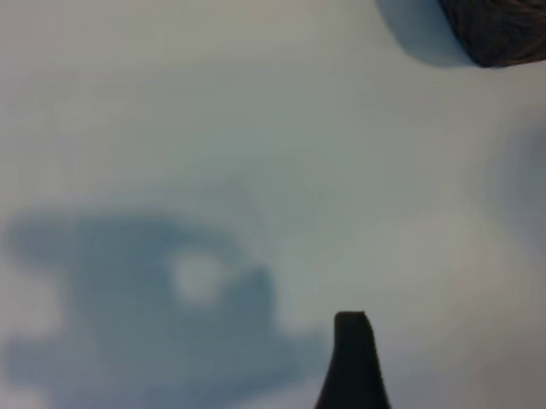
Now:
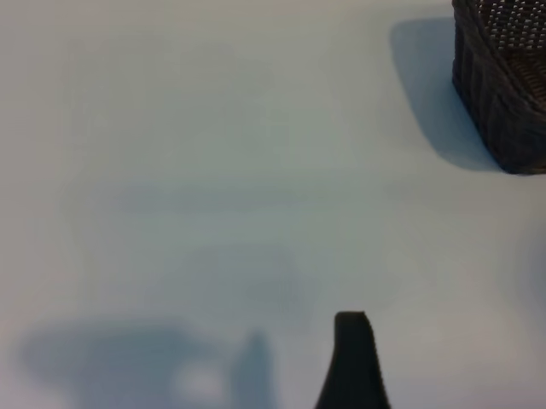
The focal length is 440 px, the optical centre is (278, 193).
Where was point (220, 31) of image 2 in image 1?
out of view
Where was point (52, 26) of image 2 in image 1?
out of view
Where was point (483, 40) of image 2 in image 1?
out of view
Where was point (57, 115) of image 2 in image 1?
out of view
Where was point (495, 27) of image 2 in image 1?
out of view
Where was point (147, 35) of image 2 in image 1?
out of view
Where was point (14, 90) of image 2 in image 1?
out of view
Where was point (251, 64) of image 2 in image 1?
out of view
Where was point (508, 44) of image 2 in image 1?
out of view
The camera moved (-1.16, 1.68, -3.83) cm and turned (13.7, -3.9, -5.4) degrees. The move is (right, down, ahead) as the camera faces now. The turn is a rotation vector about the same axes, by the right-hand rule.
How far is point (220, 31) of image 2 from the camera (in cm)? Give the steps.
In image 1: out of view, so can't triangulate
Depth by eye ≈ 43.0 cm
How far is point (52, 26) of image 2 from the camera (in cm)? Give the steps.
In image 1: out of view, so can't triangulate
Depth by eye ≈ 41.7 cm
